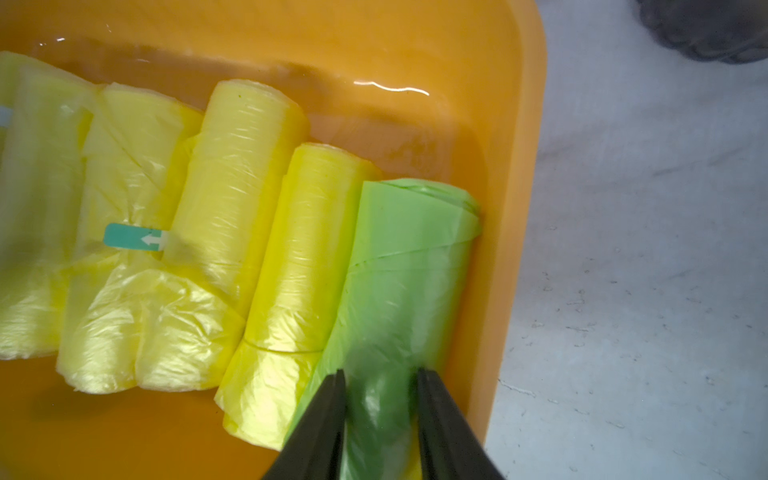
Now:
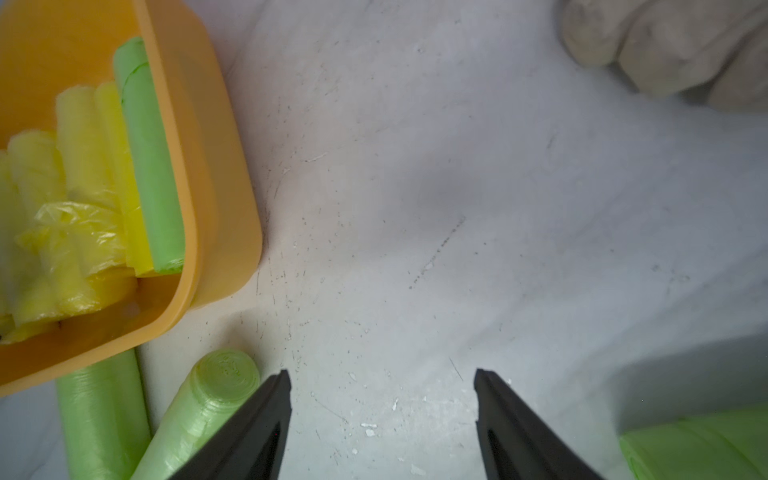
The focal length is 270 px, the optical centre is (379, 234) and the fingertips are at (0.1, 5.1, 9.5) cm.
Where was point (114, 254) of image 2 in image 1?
[204, 374]
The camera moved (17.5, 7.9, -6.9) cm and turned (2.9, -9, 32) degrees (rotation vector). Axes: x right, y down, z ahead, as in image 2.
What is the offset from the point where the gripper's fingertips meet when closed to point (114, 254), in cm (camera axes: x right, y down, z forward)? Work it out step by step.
In image 1: (204, 374)
Lens distortion: small
Corrected for the turn = (204, 374) rotated by (-2.9, 9, -32) degrees = (350, 441)
Shift in x = 350 − 114 = 236 px
Pixels from centre = 350 − 379 = -29 px
Depth = (focal length × move right − pixels from centre × move ahead) ÷ shift = (270 × 17.5 − (-29) × (-6.9)) ÷ 236 = (4725 − 200.1) ÷ 236 = 4524.9 ÷ 236 = 19.2 cm
Right of the camera = (x − centre x) × depth ÷ focal length = (114 − 379) × 19.2 ÷ 270 = -18.8 cm
Down from the camera = (y − centre y) × depth ÷ focal length = (254 − 234) × 19.2 ÷ 270 = 1.4 cm
Offset = (right, down, depth) − fingertips = (-18.8, 1.4, 19.2) − (0.1, 5.1, 9.5) = (-18.9, -3.7, 9.7) cm
If I closed now, would that point be between the fingertips? no
